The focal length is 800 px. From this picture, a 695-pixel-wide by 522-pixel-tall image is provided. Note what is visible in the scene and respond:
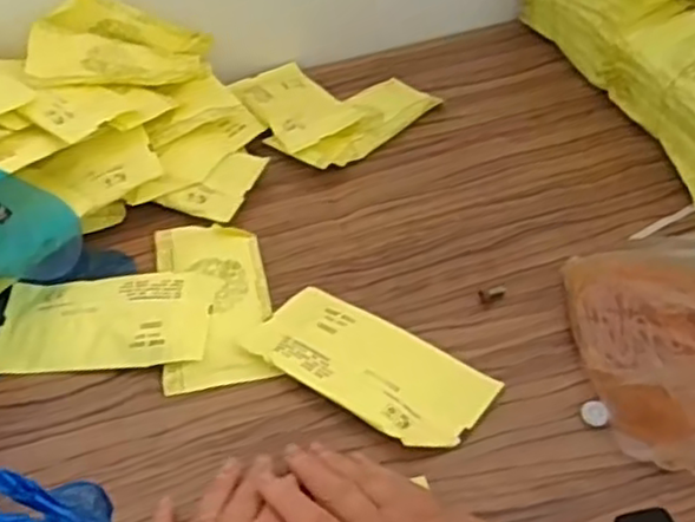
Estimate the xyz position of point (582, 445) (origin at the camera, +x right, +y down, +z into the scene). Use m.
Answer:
(0.149, 0.118, 0.513)

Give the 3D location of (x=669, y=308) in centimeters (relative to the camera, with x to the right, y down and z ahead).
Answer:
(21.9, 3.2, 54.9)

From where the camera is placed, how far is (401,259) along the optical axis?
657 millimetres

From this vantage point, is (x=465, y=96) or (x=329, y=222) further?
(x=465, y=96)

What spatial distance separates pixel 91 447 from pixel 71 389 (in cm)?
5.6

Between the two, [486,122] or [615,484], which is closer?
[615,484]

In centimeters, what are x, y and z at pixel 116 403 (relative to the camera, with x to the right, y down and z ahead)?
(-16.4, 10.1, 56.3)

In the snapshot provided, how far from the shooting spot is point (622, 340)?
1.794 ft

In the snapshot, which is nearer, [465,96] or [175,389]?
[175,389]

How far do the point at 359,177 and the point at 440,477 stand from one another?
12.50 inches

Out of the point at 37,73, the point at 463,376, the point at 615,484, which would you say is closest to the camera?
the point at 615,484

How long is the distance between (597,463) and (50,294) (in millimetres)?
431

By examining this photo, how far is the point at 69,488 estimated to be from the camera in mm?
453

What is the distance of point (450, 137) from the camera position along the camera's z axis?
2.534 ft

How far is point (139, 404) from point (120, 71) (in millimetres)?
343

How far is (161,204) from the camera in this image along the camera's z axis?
703 millimetres

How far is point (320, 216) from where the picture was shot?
2.256ft

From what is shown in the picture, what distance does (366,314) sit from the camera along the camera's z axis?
0.597 meters

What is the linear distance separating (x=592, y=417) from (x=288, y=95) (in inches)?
18.04

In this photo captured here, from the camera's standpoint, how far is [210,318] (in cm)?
59.8

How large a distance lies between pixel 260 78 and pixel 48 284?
1.133 feet

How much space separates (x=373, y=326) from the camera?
1.924 feet

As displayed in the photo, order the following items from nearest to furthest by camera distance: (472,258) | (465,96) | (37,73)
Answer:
(472,258)
(37,73)
(465,96)
